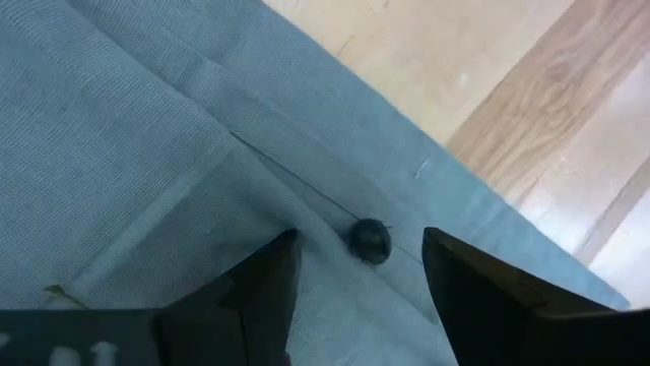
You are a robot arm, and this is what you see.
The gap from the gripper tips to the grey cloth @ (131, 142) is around 74 millimeters.
